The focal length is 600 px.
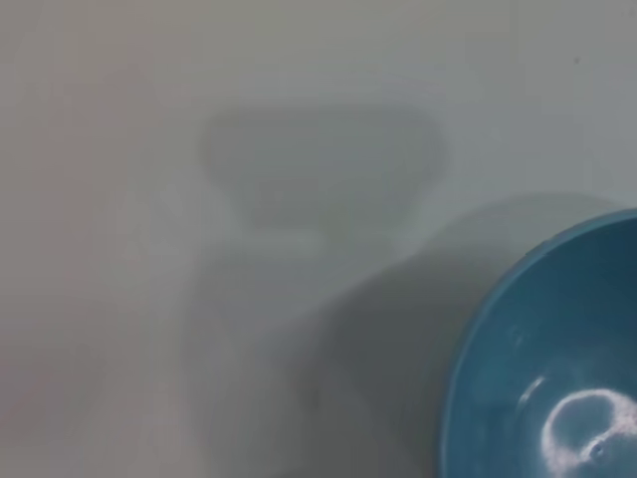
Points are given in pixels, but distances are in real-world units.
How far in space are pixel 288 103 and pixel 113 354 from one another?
4.93 inches

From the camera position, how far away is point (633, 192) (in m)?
0.248

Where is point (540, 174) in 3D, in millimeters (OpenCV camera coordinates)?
(94, -27, 251)

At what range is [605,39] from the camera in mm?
267

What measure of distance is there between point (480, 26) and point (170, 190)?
153 millimetres

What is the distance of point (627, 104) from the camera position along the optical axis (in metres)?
0.259

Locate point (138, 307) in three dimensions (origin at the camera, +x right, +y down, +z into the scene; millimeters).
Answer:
(-68, 26, 239)

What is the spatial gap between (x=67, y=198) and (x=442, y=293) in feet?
0.515

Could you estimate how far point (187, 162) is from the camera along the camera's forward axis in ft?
0.836

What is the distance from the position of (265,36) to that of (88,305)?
138 millimetres

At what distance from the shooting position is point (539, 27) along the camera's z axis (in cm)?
26.9

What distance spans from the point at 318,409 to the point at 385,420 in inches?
1.00

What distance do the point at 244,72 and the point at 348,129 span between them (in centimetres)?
5.3

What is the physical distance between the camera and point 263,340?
0.235 meters

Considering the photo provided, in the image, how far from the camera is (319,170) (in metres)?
0.253

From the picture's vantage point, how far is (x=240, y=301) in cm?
23.9

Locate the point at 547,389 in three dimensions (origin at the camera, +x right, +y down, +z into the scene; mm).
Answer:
(85, 54, 221)

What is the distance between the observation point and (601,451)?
21.9cm
